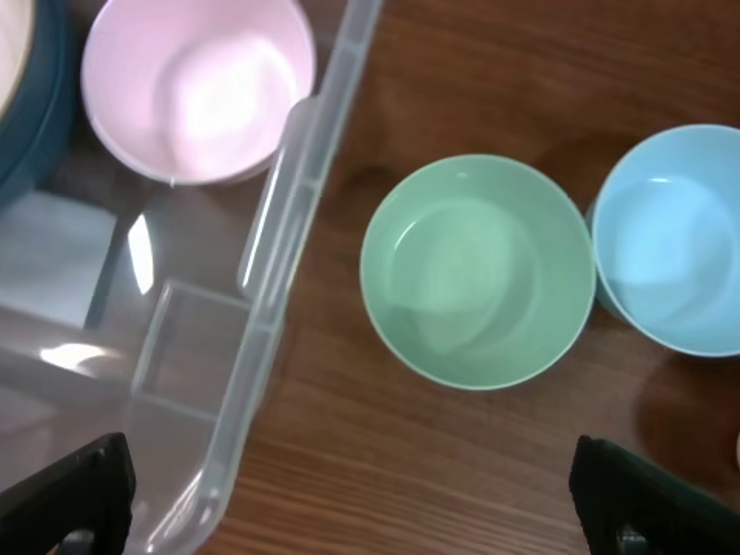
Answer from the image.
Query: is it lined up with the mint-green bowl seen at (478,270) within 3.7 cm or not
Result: no
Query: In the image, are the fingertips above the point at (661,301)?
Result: no
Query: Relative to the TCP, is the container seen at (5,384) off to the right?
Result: no
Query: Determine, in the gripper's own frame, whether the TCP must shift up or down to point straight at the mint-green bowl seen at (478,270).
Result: down
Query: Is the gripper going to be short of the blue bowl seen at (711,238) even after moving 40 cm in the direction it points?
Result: no
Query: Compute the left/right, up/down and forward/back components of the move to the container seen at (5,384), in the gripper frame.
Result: 21.4 cm to the left; 10.9 cm down; 16.6 cm forward
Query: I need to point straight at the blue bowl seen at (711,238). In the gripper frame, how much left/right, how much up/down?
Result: 20.8 cm to the right; 3.3 cm down
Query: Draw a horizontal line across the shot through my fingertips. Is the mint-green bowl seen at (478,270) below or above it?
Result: above
